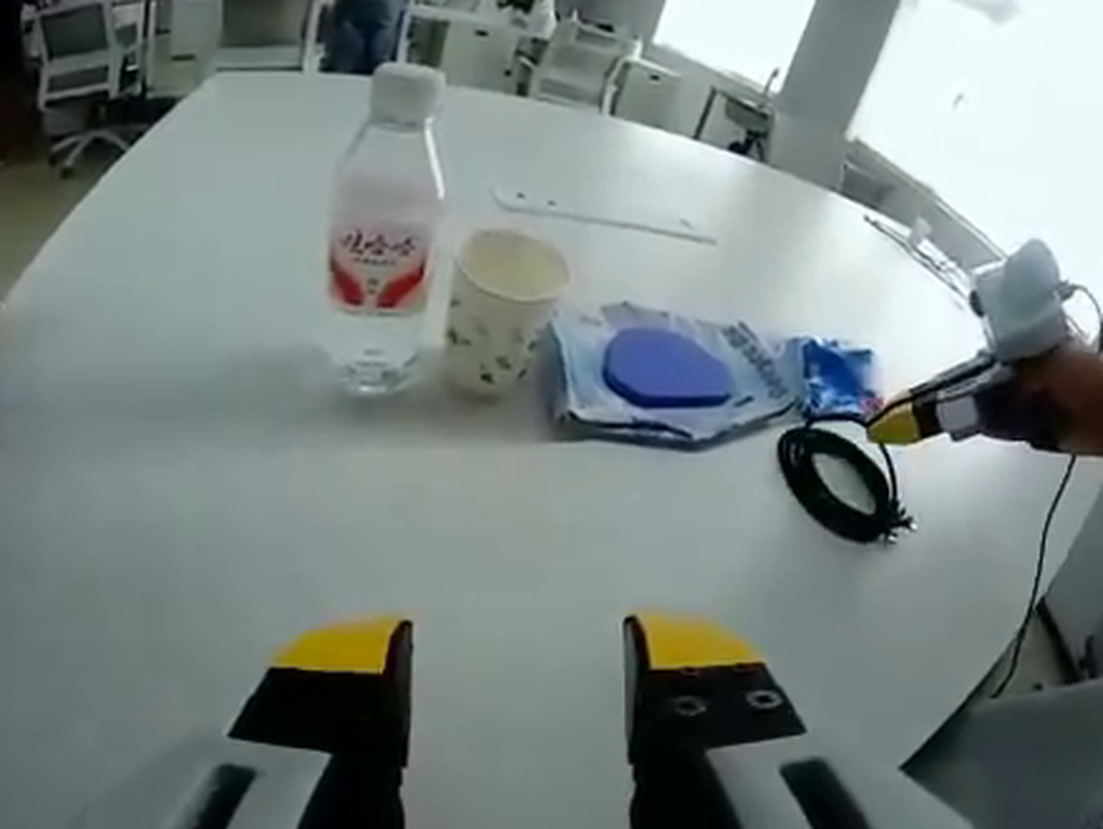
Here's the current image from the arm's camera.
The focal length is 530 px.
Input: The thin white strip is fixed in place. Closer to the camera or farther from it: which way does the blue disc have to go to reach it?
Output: Farther
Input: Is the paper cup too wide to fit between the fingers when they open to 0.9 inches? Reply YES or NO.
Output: YES
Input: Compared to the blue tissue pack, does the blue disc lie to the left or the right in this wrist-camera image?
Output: Left
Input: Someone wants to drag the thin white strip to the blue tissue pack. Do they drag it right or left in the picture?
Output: Right
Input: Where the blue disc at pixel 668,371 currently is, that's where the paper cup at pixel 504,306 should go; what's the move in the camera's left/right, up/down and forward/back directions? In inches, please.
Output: Right by 4.4 inches, down by 1.1 inches and forward by 4.0 inches
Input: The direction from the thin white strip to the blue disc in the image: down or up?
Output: Down
